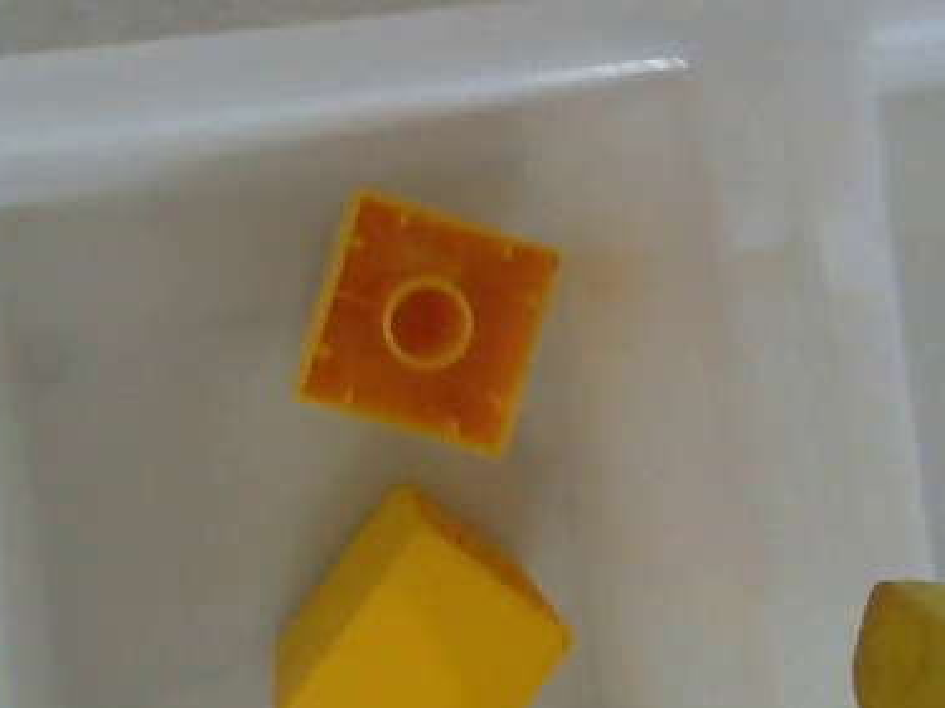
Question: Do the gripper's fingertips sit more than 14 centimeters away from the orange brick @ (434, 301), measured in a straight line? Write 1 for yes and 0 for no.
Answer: 0

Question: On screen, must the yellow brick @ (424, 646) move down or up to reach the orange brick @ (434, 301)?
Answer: Up.

